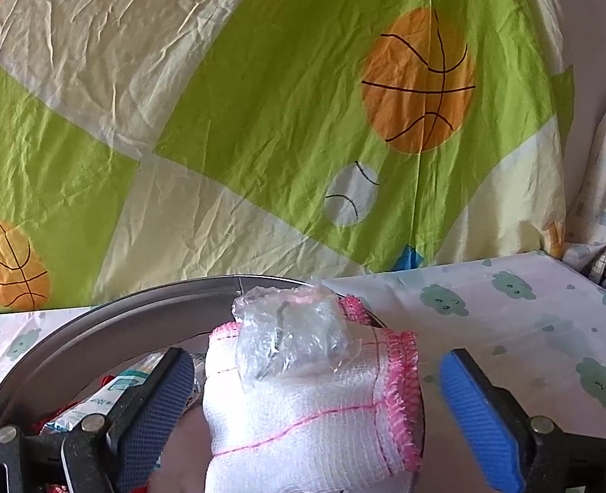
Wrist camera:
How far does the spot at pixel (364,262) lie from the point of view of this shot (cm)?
roughly 39.5 centimeters
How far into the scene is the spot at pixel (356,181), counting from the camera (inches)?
roughly 14.1 inches
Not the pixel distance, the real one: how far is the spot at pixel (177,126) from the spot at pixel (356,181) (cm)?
roughly 19.5 centimeters
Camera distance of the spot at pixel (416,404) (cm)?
roughly 10.9 centimeters
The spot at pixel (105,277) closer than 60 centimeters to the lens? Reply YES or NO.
YES
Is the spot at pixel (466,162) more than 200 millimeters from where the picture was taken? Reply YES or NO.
YES
